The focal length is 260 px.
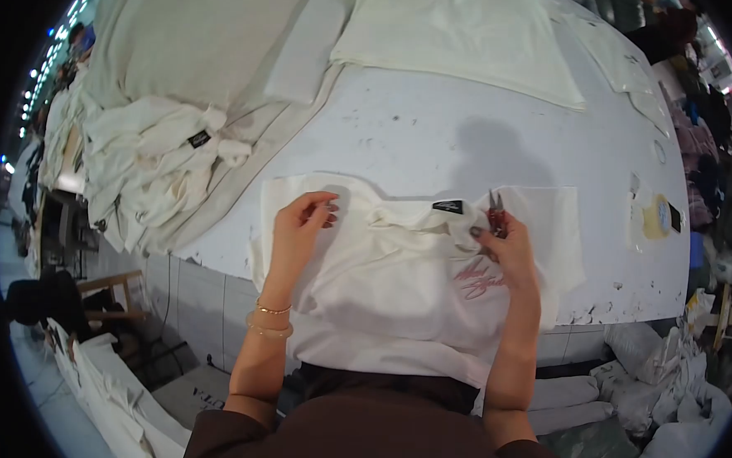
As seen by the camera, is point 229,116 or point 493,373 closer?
point 493,373

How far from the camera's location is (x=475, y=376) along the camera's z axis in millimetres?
376

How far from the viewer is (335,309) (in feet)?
1.266

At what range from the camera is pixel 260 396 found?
272 mm

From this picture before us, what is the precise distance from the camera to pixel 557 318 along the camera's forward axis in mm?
351

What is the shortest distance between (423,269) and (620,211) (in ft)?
1.605

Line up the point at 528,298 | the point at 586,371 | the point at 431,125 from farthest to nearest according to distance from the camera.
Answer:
the point at 586,371 > the point at 431,125 > the point at 528,298

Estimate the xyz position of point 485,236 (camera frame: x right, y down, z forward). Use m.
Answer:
(0.166, 0.010, 0.328)

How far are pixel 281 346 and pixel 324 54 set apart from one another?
0.522 m

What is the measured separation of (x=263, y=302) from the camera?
292 millimetres

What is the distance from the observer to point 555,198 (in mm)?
372

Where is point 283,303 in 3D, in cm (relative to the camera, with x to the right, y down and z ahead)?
(-10.6, 9.4, 30.3)

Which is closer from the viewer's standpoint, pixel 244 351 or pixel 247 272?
pixel 244 351

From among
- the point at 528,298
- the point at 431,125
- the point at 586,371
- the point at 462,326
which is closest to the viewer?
the point at 528,298

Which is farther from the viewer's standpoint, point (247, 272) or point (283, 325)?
point (247, 272)

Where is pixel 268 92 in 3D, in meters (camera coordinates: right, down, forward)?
(-0.188, -0.255, 0.405)

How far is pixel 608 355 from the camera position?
2.988 ft

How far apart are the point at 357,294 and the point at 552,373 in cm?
137.6

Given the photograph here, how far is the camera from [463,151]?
1.312 feet

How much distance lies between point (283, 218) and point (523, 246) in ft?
1.065

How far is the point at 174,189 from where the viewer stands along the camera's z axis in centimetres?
36.9

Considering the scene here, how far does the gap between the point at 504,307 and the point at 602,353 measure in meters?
1.549

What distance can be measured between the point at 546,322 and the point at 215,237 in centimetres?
63.1
